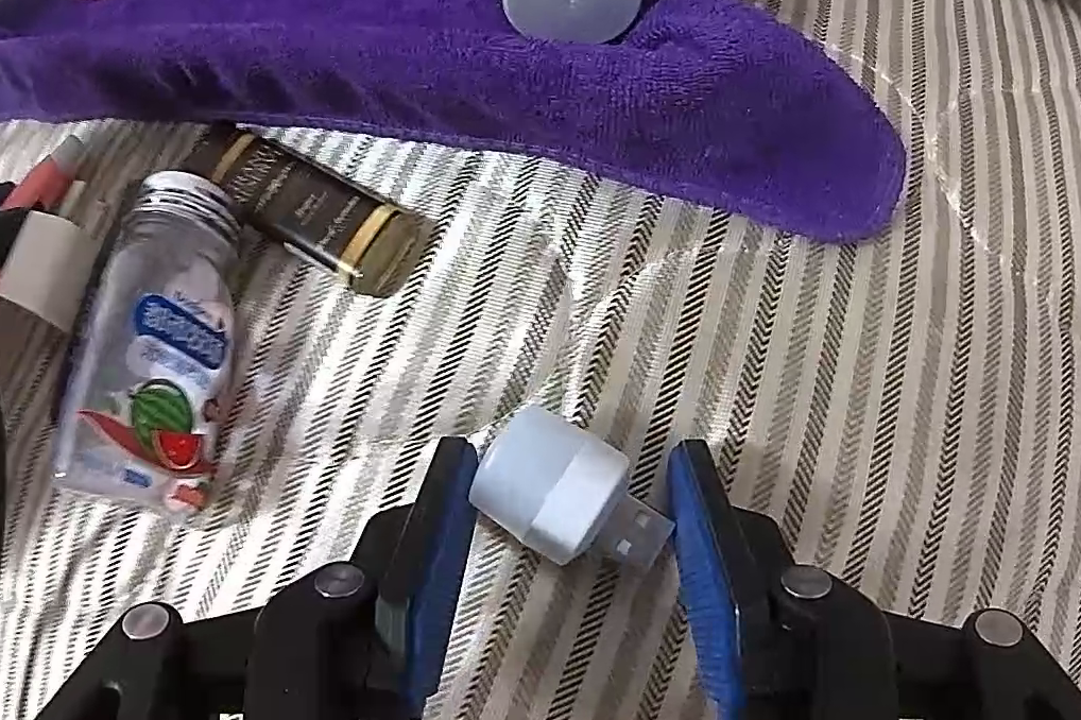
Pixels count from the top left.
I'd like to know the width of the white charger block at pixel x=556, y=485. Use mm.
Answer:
~22 mm
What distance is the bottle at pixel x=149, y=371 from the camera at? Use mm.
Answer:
~116 mm
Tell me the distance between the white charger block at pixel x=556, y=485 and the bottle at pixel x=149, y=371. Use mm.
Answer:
~89 mm
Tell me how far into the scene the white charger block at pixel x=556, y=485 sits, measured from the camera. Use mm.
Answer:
~104 mm
